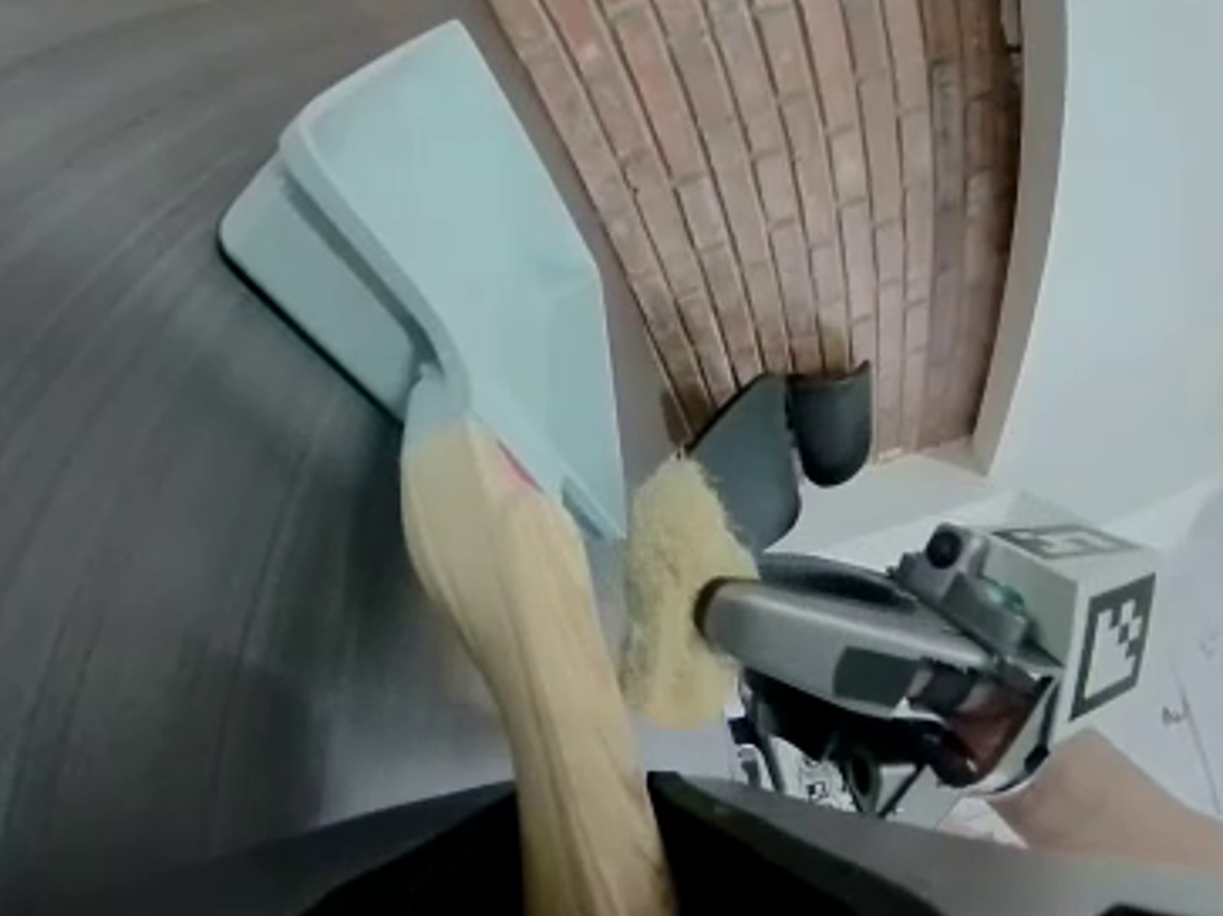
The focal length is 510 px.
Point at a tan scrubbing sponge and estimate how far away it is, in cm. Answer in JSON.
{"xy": [682, 543], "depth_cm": 16.4}
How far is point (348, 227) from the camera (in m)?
0.10
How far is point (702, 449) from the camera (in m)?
0.80
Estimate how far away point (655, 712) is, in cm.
17.4
